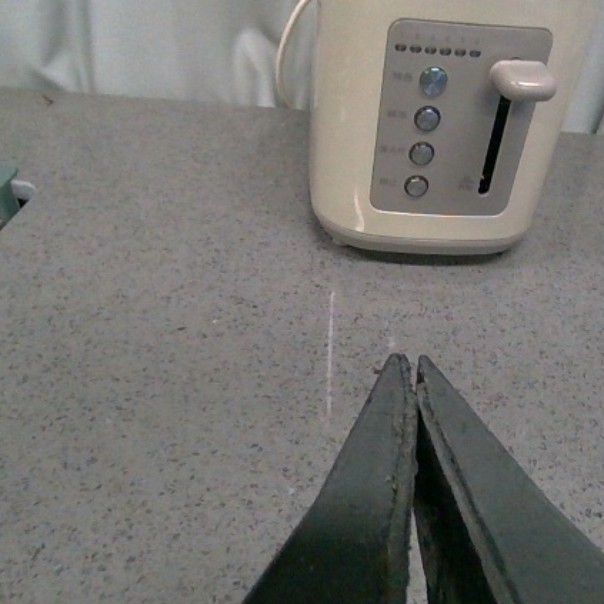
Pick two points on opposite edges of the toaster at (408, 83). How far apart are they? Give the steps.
Actual size ≈ 14.6 cm
Opposite edges: (314, 79), (569, 90)
Apparent size = √((569 - 314)² + (90 - 79)²) = 255 px
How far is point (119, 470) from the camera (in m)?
0.250
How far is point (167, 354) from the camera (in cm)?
30.7
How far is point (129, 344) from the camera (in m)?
0.311
